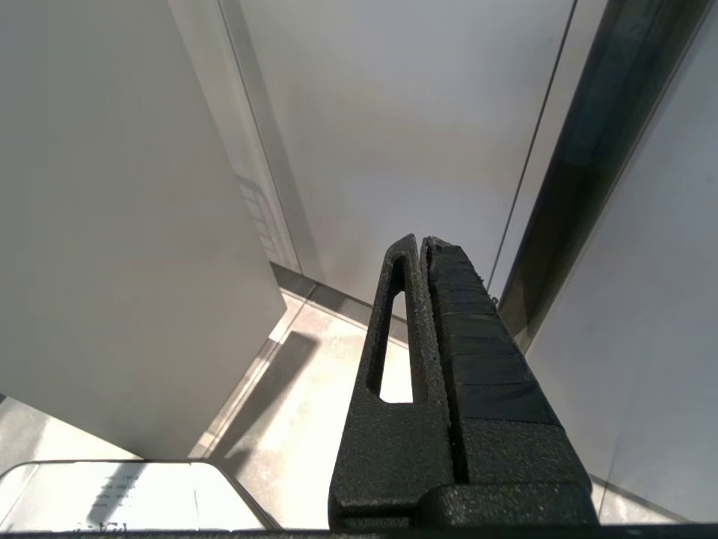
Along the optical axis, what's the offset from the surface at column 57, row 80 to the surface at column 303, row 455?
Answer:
Measured from the camera, the surface at column 303, row 455 sits behind the surface at column 57, row 80 by 41.4cm.
